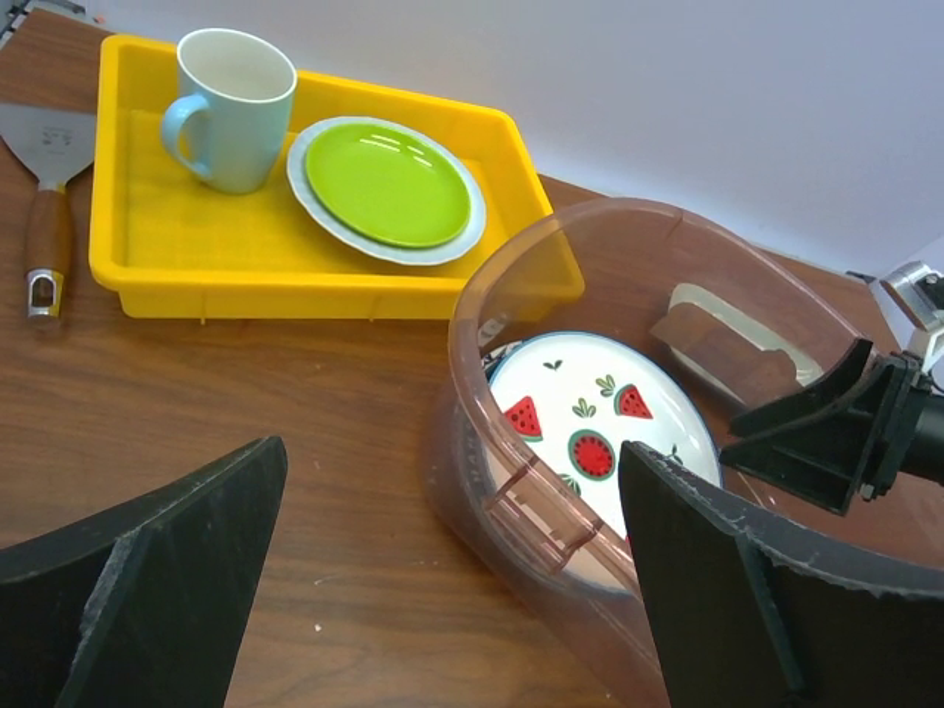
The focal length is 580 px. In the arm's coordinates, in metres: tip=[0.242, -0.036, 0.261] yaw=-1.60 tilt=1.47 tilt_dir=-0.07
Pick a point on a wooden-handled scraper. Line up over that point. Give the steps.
Wooden-handled scraper: at (52, 193)
Where the gripper would land: (305, 628)
Error right in the image ~ -0.227 m
Error up in the image ~ 0.266 m
Image right, in the arm's axes = (cos(yaw), sin(yaw)) = (cos(-1.60), sin(-1.60)) = (-0.029, -1.000)
Image up, in the arm's axes = (-sin(yaw), cos(yaw)) = (1.000, -0.029)
Move = error right * image right + error up * image up = -0.227 * (-0.029, -1.000) + 0.266 * (1.000, -0.029) = (0.273, 0.219) m
Goal = tip + move = (0.242, -0.036) + (0.273, 0.219) = (0.515, 0.183) m
Distance to move = sqrt(0.273**2 + 0.219**2) = 0.350 m
Lined up already (within 0.02 m)? 0.350 >= 0.02, so no
